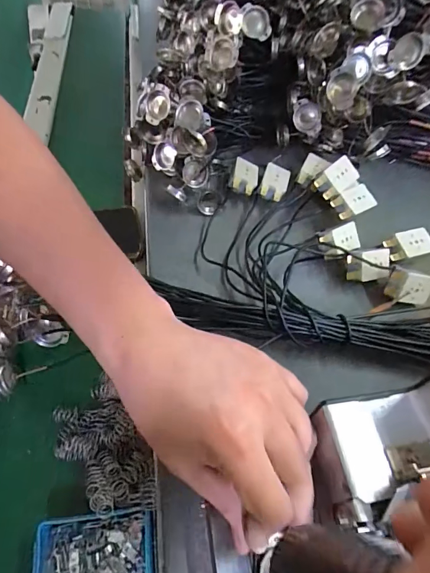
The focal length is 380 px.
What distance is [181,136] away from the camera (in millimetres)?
375

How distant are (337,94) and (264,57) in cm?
13.2

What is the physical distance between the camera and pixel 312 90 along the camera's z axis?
0.459 meters

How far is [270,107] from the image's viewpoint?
1.575 feet

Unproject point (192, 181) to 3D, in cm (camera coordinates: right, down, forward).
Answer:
(-2.4, -11.2, 41.0)

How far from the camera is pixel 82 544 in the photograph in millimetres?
250

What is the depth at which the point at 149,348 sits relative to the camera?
8.44 inches

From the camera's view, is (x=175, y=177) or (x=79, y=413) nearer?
(x=79, y=413)

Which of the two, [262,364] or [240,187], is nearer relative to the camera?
[262,364]

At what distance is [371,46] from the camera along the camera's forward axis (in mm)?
379

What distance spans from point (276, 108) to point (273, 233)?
0.643 ft

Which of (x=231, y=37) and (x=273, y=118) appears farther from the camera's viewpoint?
(x=273, y=118)

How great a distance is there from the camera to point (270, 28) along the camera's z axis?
1.435ft

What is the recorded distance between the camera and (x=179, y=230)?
1.289 feet

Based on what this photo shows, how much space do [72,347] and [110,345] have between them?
149mm

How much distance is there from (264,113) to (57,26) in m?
0.510

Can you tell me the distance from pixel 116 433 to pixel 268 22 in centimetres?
45.0

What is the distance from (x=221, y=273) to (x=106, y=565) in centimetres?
23.5

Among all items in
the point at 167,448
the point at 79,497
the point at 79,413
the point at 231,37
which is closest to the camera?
the point at 167,448

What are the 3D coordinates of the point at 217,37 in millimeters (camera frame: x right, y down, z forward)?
(2, -267, 410)

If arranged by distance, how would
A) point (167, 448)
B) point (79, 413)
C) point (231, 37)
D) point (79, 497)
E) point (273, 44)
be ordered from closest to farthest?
point (167, 448) → point (79, 497) → point (79, 413) → point (231, 37) → point (273, 44)

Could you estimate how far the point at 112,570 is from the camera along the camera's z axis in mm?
245

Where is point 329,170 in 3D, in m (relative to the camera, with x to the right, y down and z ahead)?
(0.115, -0.116, 0.383)
